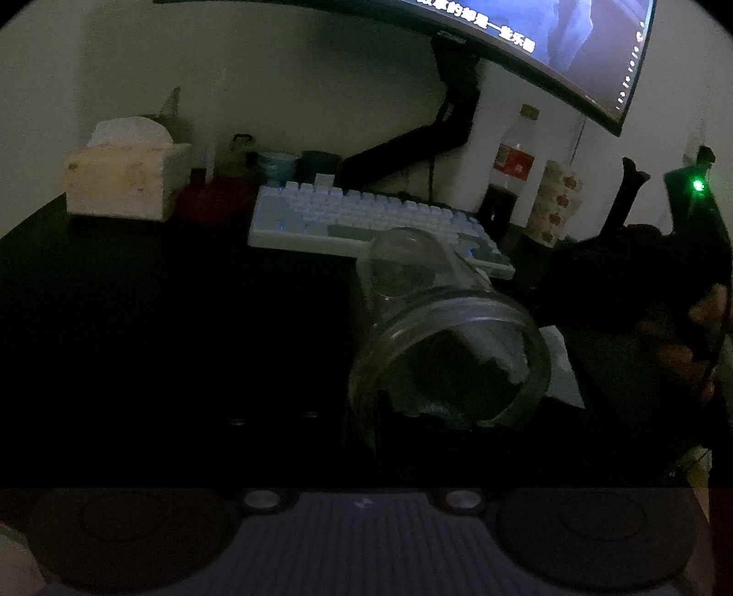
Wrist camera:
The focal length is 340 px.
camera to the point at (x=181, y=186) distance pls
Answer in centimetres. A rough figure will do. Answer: Roughly 32 cm.
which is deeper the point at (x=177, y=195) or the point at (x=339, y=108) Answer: The point at (x=339, y=108).
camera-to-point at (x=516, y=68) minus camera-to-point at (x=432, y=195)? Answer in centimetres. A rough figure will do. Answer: Roughly -33 cm.
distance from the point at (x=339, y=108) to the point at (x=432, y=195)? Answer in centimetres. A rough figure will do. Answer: Roughly 25 cm.
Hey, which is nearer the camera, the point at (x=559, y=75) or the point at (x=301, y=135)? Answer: The point at (x=559, y=75).
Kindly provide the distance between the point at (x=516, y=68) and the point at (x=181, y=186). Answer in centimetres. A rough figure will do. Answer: Roughly 41 cm.
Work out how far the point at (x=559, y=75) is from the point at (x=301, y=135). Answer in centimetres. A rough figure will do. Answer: Roughly 41 cm.
